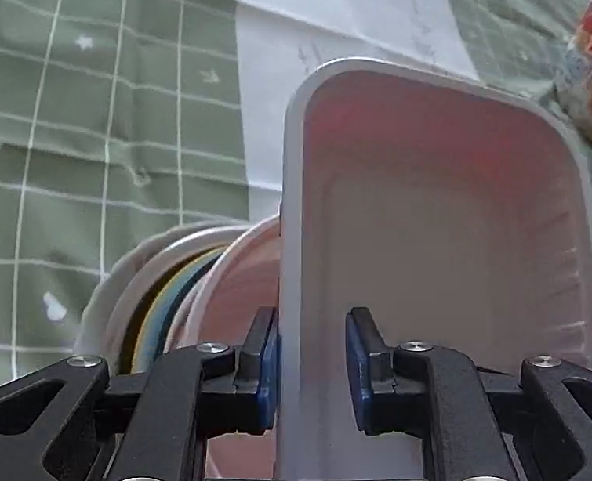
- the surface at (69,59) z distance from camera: 37 cm
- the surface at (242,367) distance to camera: 11 cm
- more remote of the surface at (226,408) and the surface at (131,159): The surface at (131,159)
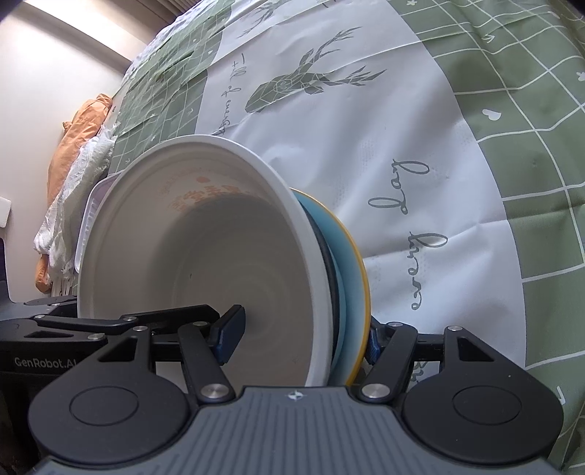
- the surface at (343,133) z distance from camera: 20 cm
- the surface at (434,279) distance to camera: 13 cm
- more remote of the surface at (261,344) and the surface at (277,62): The surface at (277,62)
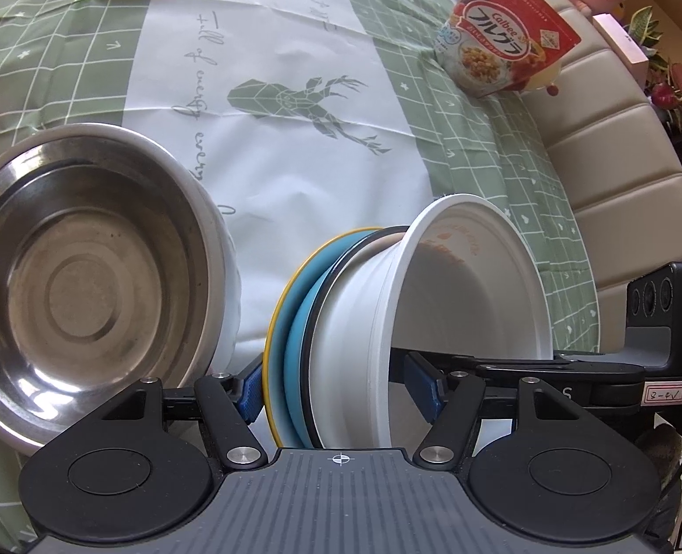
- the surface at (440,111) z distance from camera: 41 cm
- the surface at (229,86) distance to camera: 24 cm
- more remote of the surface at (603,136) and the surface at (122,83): The surface at (603,136)
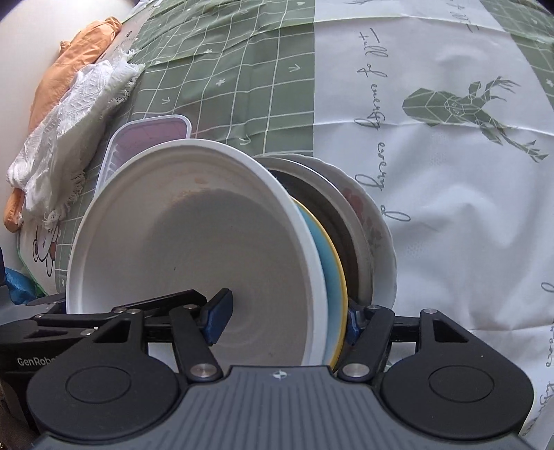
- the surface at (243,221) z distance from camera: 12 cm
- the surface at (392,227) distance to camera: 19 cm
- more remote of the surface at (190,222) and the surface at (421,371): The surface at (190,222)
